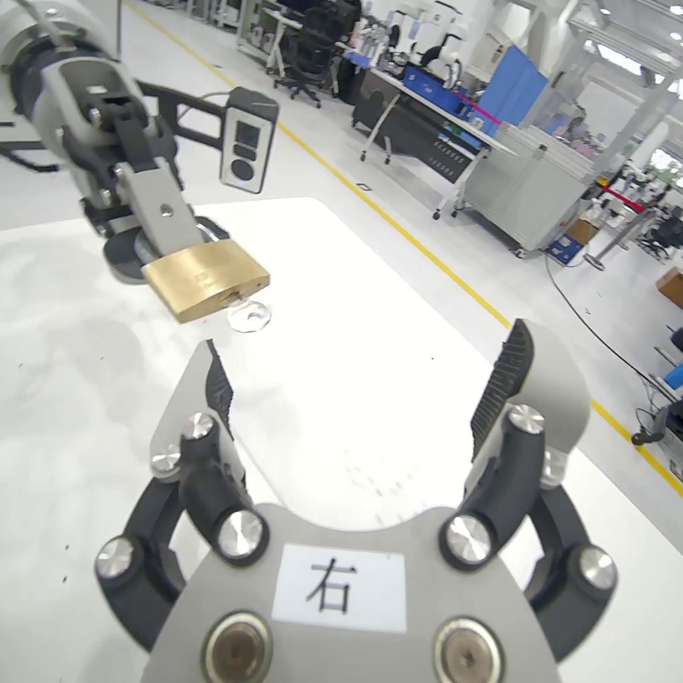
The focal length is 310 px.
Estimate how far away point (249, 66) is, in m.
3.690
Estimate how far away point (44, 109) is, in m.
0.154
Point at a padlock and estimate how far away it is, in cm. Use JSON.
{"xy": [205, 278], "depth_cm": 14.1}
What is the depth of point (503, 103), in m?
4.873
